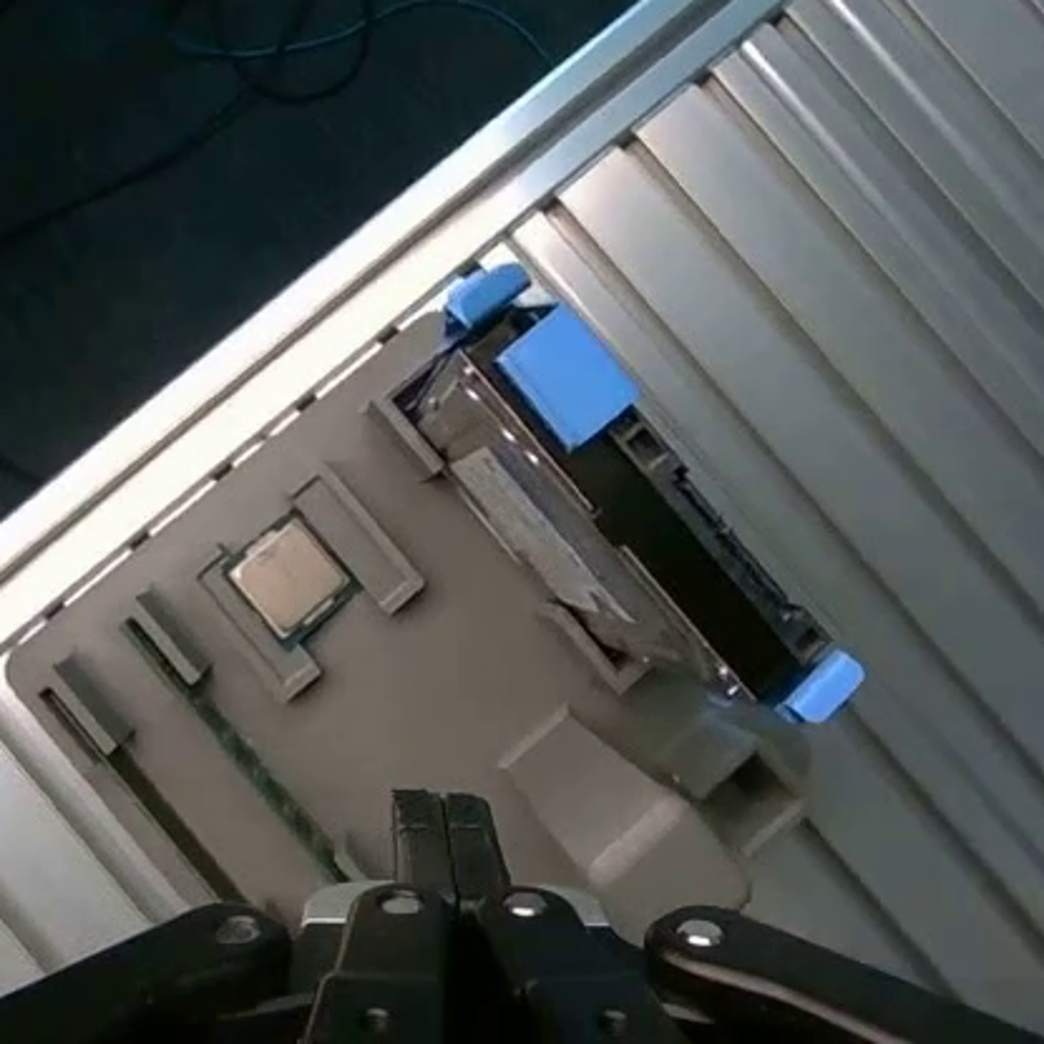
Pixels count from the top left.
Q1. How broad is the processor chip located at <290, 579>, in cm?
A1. 3.1 centimetres.

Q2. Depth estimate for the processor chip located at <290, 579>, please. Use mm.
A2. 349 millimetres.

